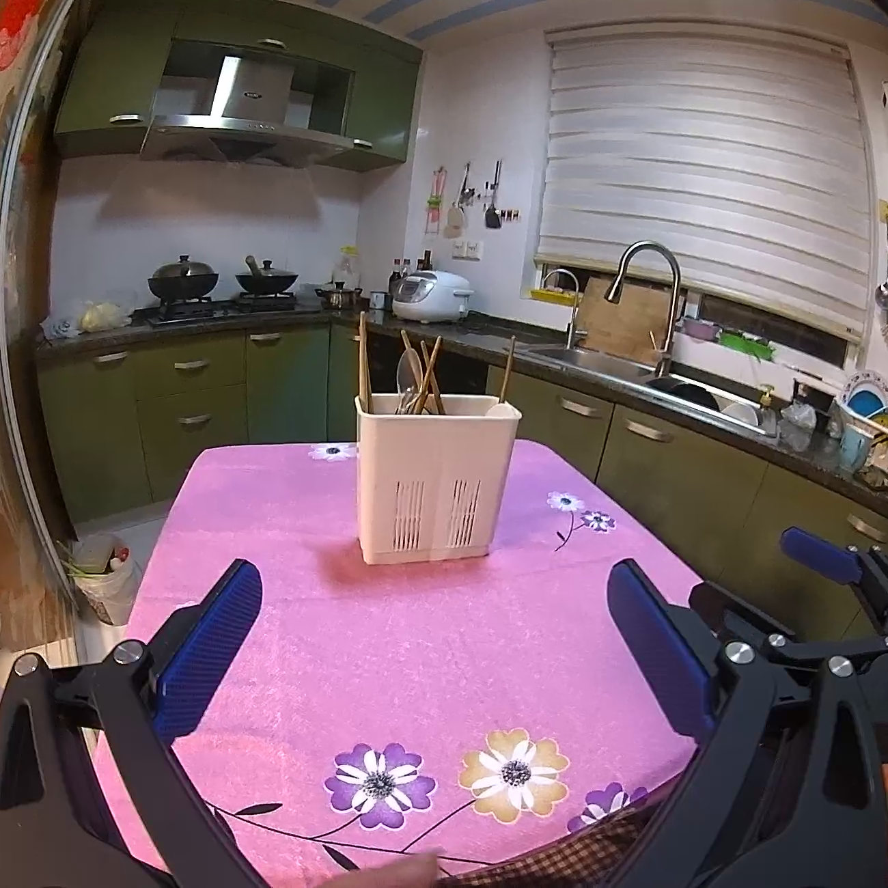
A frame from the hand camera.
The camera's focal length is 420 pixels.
breadth of the white utensil holder	137 millimetres
the white utensil holder z-depth	376 millimetres
